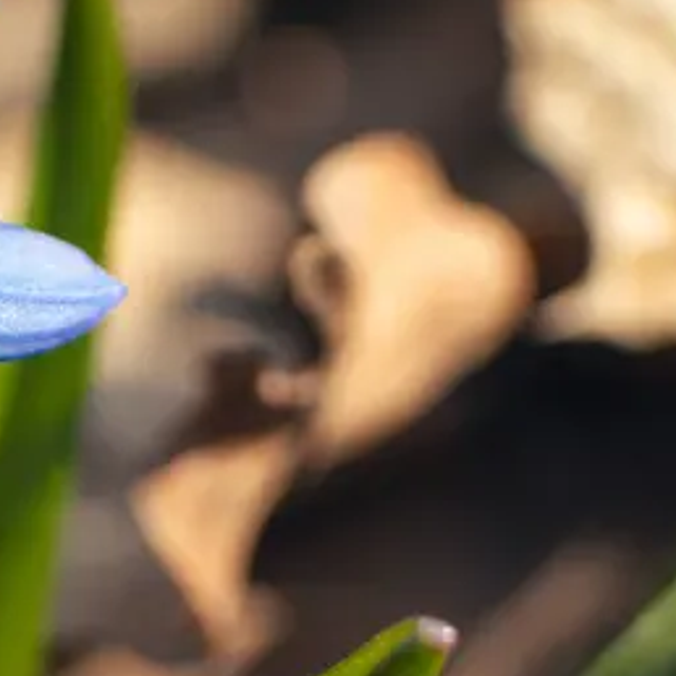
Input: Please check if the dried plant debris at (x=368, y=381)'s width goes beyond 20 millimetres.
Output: no
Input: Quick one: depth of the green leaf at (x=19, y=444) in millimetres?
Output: Looks like 112 millimetres.
